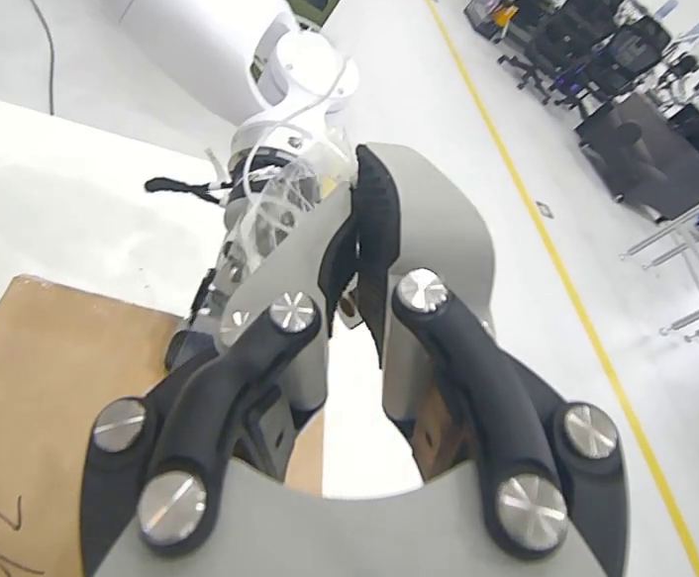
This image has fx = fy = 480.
What is the distance between the surface at (511, 179) and the surface at (290, 328), measured point to point? [meters] Roughly is fine. Use a full sentence.
Answer:
The segment joining the surface at (511, 179) and the surface at (290, 328) has a length of 2.8 m.
What's the range from the camera to the surface at (278, 33)? [meters] Roughly is fine. Use a full sentence.
Answer:
The estimated depth of the surface at (278, 33) from the camera is 0.4 m.
In this picture, how far from the camera is the surface at (622, 117)? [meters] Roughly is fine. Use a full sentence.
Answer:
The surface at (622, 117) has a depth from the camera of 3.4 m.
In this picture, how far from the camera is the surface at (511, 179)? [meters] Roughly is fine. Use a full sentence.
Answer:
In this image, the depth of the surface at (511, 179) is roughly 2.6 m.
how far the surface at (278, 33) from the surface at (564, 492)
[meters] Roughly is fine. Use a full sentence.
Answer:
From the surface at (278, 33) to the surface at (564, 492) it is 0.4 m.
Along the viewing direction, how far away is the surface at (698, 126)? [meters] Roughly is fine. Use a full sentence.
Answer:
The camera's distance to the surface at (698, 126) comes out to 3.1 m.
Let me know the depth of the surface at (366, 65). [meters] Roughly is fine. Use a full sentence.
Answer:
The camera is separated from the surface at (366, 65) by 2.4 m.
